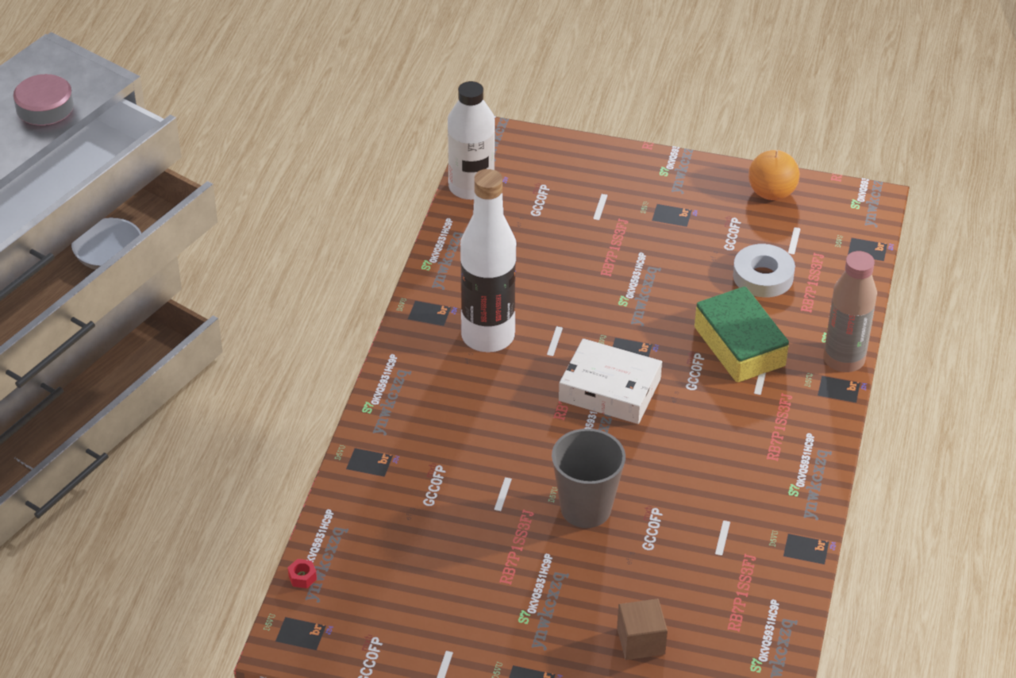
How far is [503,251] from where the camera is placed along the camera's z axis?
2351 mm

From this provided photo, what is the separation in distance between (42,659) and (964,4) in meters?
2.238

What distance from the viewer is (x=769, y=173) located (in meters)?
2.594

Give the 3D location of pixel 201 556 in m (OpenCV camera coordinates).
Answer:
(-0.463, 0.329, 3.294)

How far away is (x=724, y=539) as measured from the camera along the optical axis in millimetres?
2259

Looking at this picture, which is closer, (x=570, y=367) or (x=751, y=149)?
(x=570, y=367)

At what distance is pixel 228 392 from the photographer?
3.535 m

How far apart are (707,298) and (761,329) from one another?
0.074m

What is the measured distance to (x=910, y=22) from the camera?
4247 millimetres

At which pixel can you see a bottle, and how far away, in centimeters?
[469,139], 256.3 centimeters

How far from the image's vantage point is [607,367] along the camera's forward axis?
2.391m

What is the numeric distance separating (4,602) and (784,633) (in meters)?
1.471

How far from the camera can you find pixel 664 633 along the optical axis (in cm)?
212.9

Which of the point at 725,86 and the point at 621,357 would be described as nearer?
the point at 621,357

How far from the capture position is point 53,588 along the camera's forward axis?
3249 mm

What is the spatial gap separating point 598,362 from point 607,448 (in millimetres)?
165

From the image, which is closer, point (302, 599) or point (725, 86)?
point (302, 599)

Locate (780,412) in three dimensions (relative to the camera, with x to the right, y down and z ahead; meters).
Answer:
(0.298, 0.080, 2.386)
